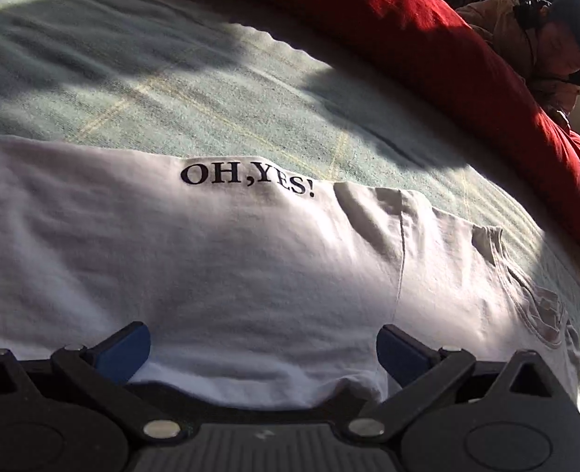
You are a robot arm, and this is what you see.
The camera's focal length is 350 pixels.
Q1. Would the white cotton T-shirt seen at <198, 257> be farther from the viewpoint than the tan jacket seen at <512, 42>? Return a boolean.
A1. False

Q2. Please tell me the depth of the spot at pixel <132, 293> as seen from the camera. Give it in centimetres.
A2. ~14.5 centimetres

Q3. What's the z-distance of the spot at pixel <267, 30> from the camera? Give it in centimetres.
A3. ~35.6 centimetres

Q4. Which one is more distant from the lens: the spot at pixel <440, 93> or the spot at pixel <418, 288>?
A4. The spot at pixel <440, 93>

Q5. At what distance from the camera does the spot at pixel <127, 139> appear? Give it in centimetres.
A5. ~19.2 centimetres

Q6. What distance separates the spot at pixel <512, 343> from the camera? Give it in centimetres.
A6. ~25.0 centimetres

